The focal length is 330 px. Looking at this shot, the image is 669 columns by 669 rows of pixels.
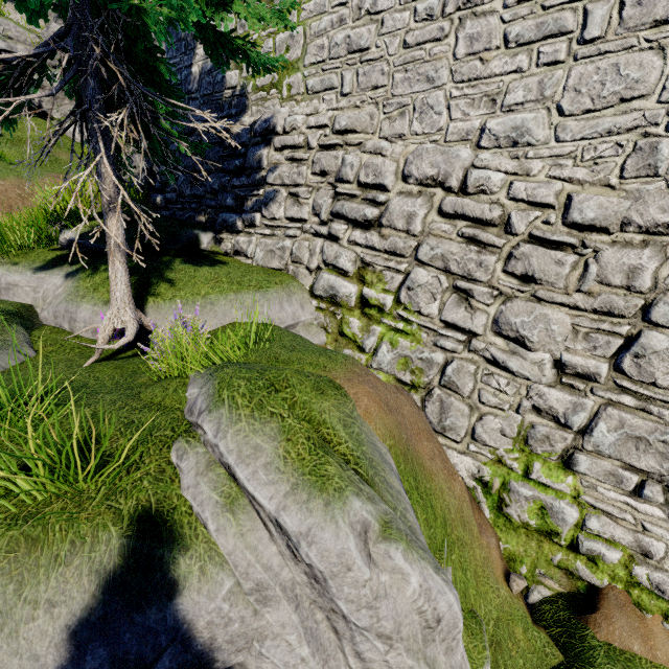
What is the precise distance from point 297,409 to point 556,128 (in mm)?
4683

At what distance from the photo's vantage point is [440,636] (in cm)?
210

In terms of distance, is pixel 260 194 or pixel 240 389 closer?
pixel 240 389

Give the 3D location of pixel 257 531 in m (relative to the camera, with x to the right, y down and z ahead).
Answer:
(-0.48, 1.22, 2.07)

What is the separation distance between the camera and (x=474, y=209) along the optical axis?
4480 mm

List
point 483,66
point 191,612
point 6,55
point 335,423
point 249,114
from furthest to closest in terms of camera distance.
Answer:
point 249,114 → point 483,66 → point 6,55 → point 335,423 → point 191,612

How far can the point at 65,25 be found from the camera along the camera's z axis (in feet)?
12.5

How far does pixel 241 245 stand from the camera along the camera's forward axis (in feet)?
23.3

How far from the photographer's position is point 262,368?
2.95 metres

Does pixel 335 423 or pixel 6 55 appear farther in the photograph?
pixel 6 55

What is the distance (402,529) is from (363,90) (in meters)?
6.42

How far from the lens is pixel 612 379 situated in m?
3.97

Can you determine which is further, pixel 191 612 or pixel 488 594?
pixel 488 594

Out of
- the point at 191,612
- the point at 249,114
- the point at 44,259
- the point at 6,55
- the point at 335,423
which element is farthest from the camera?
the point at 249,114

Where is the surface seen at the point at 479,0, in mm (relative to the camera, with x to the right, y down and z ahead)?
(1917, -4423, 4430)

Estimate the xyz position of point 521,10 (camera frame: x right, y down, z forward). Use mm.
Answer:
(2334, -4046, 4184)

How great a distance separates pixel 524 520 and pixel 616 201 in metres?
4.05

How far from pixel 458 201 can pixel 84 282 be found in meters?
6.18

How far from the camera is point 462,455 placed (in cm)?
478

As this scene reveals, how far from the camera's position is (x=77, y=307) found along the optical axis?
5.39 metres

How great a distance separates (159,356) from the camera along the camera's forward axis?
136 inches

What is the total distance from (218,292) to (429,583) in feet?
15.6

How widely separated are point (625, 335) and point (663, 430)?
1100 mm
